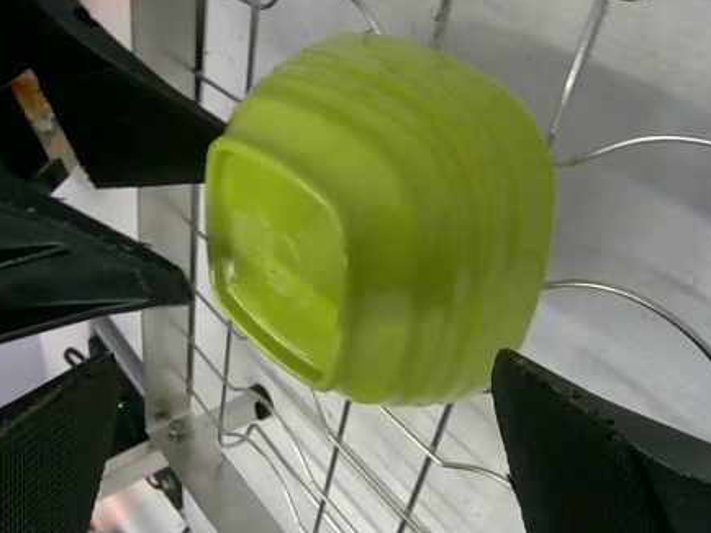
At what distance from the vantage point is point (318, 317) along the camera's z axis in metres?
0.16

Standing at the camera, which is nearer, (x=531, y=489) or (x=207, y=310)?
(x=531, y=489)

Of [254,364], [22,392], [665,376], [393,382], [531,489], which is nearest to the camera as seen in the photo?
[531,489]

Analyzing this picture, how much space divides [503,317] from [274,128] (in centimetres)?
7.2

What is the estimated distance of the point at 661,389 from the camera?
20.5 centimetres

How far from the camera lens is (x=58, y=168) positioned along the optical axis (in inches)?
9.48

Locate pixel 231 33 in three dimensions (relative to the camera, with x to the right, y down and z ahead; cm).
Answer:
(-6.3, -11.8, 32.2)

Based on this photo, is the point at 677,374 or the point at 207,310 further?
the point at 207,310

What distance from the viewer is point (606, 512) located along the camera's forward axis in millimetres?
94

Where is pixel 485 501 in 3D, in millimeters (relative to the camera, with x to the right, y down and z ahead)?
(56, 102, 283)

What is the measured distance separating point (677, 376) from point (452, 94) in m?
0.11

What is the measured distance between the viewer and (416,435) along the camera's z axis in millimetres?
306

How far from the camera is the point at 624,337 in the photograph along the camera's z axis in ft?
0.69

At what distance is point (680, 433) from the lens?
0.10 metres

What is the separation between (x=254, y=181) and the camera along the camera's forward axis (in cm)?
16.2

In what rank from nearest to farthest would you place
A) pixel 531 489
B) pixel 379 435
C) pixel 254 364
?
pixel 531 489, pixel 379 435, pixel 254 364

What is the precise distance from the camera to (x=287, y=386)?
1.272 feet

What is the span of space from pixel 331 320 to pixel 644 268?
0.10 m

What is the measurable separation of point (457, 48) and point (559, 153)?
0.05m

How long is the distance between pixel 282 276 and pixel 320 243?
22 mm

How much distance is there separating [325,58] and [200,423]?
281 mm

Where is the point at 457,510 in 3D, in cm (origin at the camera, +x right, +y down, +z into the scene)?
(4.7, 11.3, 30.0)

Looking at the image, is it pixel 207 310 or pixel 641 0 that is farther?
pixel 207 310
